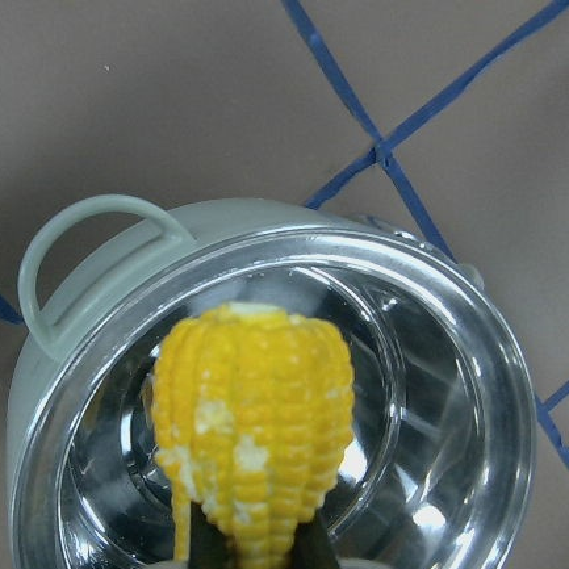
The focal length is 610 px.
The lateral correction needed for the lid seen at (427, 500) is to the right.
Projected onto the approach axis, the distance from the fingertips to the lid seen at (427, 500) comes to 16 cm.
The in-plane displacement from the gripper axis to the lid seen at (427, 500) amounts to 11 cm right and 6 cm down.
